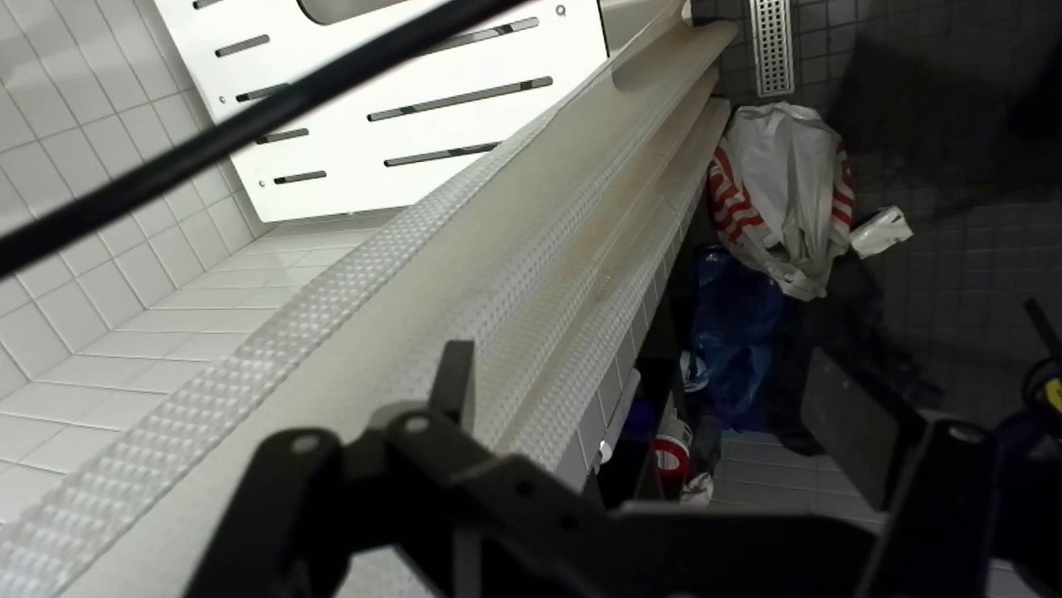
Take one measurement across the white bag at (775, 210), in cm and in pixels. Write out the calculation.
Real size ≈ 36.5 cm
Edges: (748, 266), (821, 120)
Apparent size = √((821 - 748)² + (266 - 120)²) = 163 px
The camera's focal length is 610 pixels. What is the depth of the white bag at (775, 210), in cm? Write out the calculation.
Distance = focal length · real size / apparent size = 610 · 36.5 / 163 = 136.6 cm
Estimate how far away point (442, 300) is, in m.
0.433
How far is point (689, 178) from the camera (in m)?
1.097
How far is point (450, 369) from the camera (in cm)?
13.7
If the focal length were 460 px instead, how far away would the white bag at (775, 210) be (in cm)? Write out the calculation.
Distance = focal length · real size / apparent size = 460 · 36.5 / 163 = 103.0 cm
